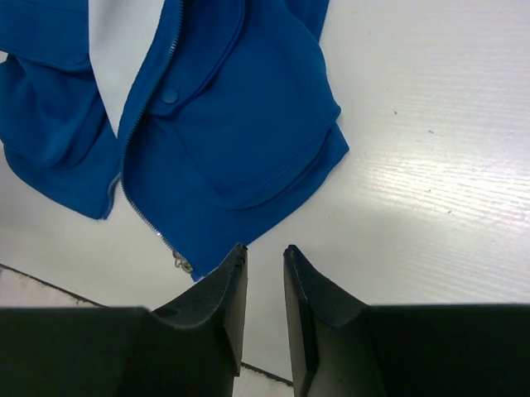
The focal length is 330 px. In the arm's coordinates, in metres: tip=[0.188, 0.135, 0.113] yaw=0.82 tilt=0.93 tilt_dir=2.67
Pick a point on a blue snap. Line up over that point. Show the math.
Blue snap: pixel (170, 96)
Where the gripper would land: (313, 235)
Error right in the picture ≈ -0.104 m
Error up in the picture ≈ 0.113 m
Picture right, in the arm's axes = (cos(yaw), sin(yaw)) = (cos(0.82), sin(0.82)) = (0.682, 0.731)
Picture up, in the arm's axes = (-sin(yaw), cos(yaw)) = (-0.731, 0.682)
Move = error right * picture right + error up * picture up = -0.104 * (0.682, 0.731) + 0.113 * (-0.731, 0.682) = (-0.154, 0.001) m
Goal = tip + move = (0.188, 0.135) + (-0.154, 0.001) = (0.034, 0.136) m
Distance to move = sqrt((-0.154)^2 + 0.001^2) = 0.154 m
Lined up before moving (within 0.02 m)? 0.154 >= 0.02, so no
